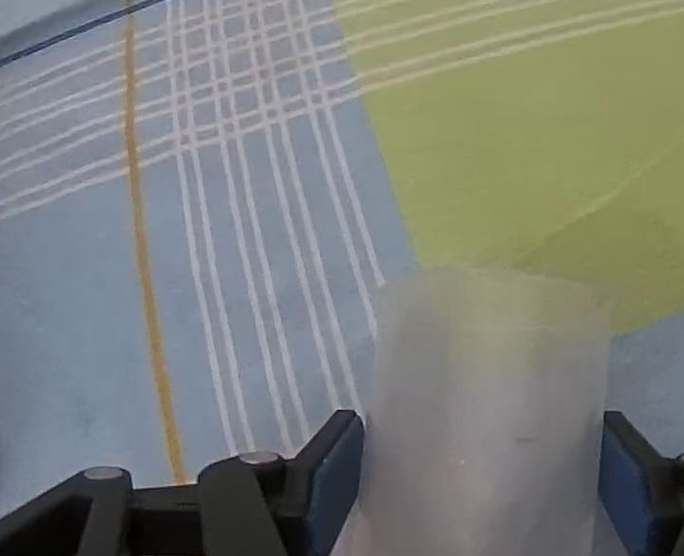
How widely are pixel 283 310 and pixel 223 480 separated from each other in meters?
0.095

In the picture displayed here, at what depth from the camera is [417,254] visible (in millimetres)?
190

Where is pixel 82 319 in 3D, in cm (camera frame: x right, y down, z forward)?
(-7.7, 1.2, 20.0)

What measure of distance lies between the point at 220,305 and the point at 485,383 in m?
0.091

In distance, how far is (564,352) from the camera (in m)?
0.127

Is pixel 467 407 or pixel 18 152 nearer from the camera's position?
pixel 467 407

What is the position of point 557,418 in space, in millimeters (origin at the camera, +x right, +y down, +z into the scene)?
(38, 26, 122)

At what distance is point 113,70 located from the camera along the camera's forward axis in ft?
0.783

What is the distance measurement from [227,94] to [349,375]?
0.336 ft

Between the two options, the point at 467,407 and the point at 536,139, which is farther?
the point at 536,139

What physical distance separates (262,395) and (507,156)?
0.095 meters

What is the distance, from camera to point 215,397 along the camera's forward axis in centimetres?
18.4

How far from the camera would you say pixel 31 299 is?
8.13 inches

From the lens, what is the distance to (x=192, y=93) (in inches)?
8.94

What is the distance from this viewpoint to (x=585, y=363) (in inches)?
5.00

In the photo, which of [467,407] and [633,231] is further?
[633,231]

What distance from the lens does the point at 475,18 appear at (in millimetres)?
220

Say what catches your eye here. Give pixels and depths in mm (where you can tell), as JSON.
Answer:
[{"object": "checked cloth", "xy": [591, 105], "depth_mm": 200}, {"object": "see-through plastic cup", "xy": [486, 439]}]
